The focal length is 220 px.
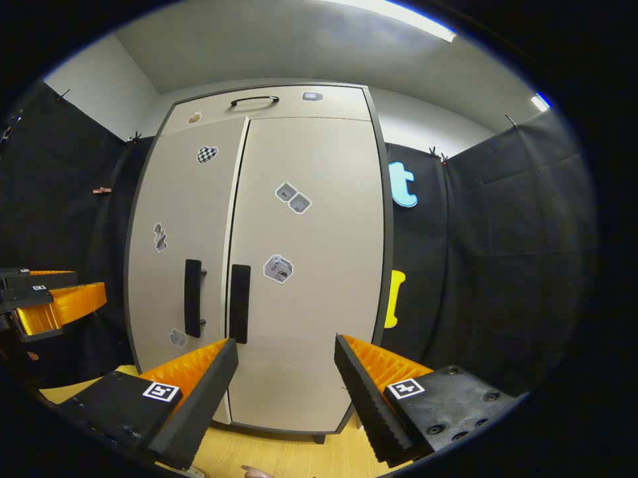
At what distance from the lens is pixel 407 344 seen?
96.6cm

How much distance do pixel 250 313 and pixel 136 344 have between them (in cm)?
29.8

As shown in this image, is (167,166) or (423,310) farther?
(423,310)

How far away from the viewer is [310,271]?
319mm

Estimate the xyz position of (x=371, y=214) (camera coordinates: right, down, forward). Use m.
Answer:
(0.088, -0.046, 0.340)

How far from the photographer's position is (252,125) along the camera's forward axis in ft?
1.17

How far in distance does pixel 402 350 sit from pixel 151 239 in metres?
1.24

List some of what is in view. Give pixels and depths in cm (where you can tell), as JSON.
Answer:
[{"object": "top drawer", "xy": [267, 103], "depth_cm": 37.9}, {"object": "wooden table", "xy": [280, 458]}]

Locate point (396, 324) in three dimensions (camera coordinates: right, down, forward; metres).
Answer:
(0.423, 0.492, 0.975)

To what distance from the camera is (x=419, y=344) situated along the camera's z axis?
0.97 meters

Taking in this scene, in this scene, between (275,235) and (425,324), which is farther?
(425,324)

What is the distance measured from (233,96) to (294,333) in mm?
609

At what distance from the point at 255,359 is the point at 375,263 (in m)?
0.27

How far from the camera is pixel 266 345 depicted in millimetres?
298

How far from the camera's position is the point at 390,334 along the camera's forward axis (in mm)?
965

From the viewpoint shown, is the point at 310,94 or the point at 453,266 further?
the point at 453,266

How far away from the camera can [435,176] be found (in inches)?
44.34

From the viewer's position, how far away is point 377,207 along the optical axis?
0.34 meters
